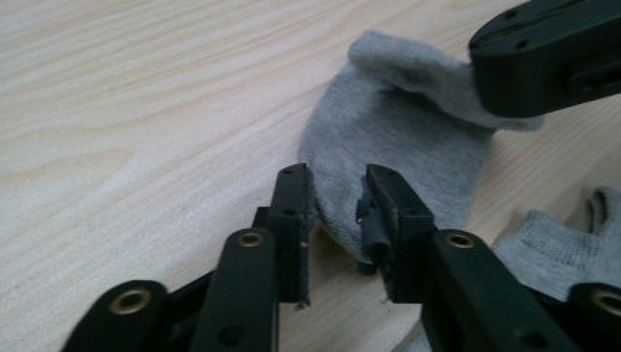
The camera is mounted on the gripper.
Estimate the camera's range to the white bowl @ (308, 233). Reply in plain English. I can't answer that: there isn't a white bowl in the photo.
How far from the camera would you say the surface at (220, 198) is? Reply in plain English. 12.4 centimeters, roughly.
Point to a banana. The camera can't see the banana from here.
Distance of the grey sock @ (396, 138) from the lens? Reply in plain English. Estimated at 13.4 centimeters.
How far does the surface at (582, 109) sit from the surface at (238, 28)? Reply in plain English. ~19.1 centimeters
